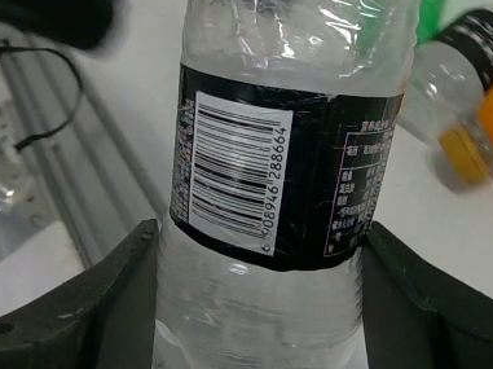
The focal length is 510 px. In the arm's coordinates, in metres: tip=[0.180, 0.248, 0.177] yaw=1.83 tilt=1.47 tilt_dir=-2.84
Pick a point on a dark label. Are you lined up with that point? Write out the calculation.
Dark label: at (277, 178)
Going straight down, the gripper lands at: (260, 234)
Offset right in the image ≈ 0.017 m
Offset up in the image ≈ -0.007 m (measured in the arm's xy plane; from this camera angle, the point appears above the landing spot)
Image right, in the arm's axes = (cos(yaw), sin(yaw)) = (cos(1.83), sin(1.83)) = (-0.256, 0.967)
Image up, in the arm's axes = (-sin(yaw), cos(yaw)) = (-0.967, -0.256)
Move = offset right × image right + offset up × image up = 0.017 × (-0.256, 0.967) + (-0.007) × (-0.967, -0.256) = (0.002, 0.018) m
Goal = tip + move = (0.180, 0.248) + (0.002, 0.018) = (0.182, 0.266) m
Length of the move = √(0.002² + 0.018²) = 0.018 m
Lined up (within 0.02 m)? 0.018 < 0.02, so yes
